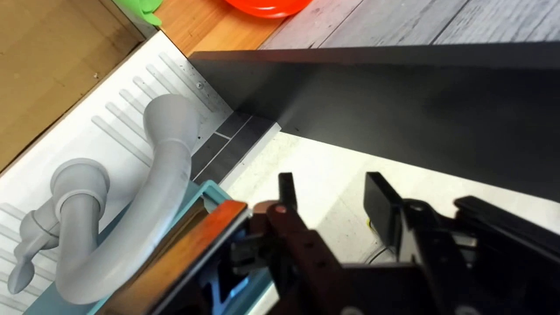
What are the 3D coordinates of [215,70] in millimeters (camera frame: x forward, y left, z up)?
(297, 60, 81)

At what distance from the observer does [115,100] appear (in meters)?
0.32

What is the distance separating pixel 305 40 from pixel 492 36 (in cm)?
17.4

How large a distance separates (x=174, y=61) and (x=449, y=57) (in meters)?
0.28

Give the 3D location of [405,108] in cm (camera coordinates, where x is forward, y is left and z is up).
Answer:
(14.7, -5.7, 2.3)

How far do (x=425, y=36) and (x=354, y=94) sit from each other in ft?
0.23

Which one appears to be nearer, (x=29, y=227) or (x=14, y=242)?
(x=29, y=227)

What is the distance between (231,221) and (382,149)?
0.389ft

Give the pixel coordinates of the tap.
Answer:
[161,188]

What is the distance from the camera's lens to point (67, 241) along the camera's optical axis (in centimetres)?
20.5

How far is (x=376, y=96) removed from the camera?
0.508ft

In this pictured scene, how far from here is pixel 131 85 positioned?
319 mm

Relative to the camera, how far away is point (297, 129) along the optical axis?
27.0cm

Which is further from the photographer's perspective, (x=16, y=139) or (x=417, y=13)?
(x=16, y=139)

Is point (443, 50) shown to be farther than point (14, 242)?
No

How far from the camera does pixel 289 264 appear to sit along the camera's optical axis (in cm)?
9.8

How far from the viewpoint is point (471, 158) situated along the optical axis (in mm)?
144

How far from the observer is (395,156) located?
0.629 ft
